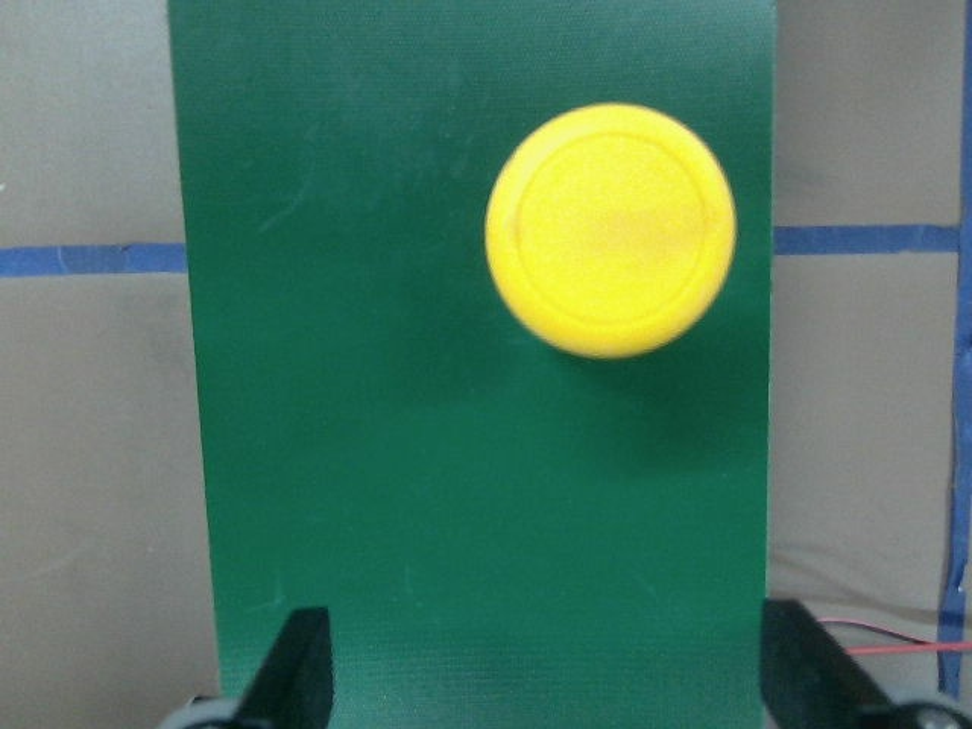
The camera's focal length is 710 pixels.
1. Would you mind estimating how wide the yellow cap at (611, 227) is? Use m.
~0.051 m.
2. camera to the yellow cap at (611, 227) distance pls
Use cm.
~14.0 cm.
